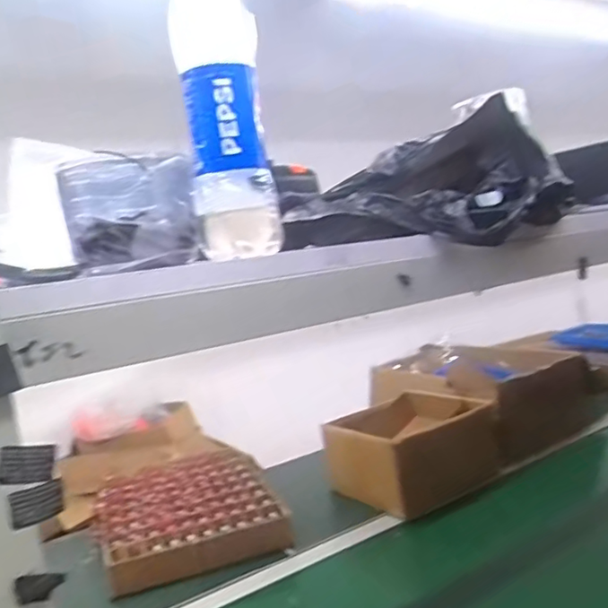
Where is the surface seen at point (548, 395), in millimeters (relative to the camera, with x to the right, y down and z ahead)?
(615, 229, 1452)

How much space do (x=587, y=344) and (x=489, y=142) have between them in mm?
1235

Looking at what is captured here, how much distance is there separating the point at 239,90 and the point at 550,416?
136.2 centimetres

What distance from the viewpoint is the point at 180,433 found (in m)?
2.04

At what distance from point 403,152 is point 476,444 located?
65.3 centimetres

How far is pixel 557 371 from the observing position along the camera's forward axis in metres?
1.37

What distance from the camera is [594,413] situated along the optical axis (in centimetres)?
142.9

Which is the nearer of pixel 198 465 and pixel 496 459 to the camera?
pixel 496 459

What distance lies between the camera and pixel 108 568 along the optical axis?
34.68 inches

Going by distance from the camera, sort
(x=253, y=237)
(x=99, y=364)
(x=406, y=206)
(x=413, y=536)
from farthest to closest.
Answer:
(x=413, y=536) → (x=406, y=206) → (x=253, y=237) → (x=99, y=364)

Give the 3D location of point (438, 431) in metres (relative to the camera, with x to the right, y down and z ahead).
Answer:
(0.247, 0.234, 1.057)

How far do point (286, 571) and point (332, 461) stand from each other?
0.24m

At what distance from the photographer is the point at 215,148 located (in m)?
0.43

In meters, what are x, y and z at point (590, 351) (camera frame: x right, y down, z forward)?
(0.797, 0.131, 1.606)

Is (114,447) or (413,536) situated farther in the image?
(114,447)

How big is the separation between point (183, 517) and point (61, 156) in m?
0.68

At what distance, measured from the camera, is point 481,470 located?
3.578ft

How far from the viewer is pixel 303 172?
765 millimetres

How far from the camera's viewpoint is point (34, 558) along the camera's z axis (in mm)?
305

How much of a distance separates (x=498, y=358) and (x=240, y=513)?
2.682 ft

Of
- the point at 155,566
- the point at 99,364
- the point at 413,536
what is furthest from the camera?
the point at 413,536

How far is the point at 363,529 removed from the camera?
1006 millimetres

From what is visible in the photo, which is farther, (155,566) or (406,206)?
(155,566)
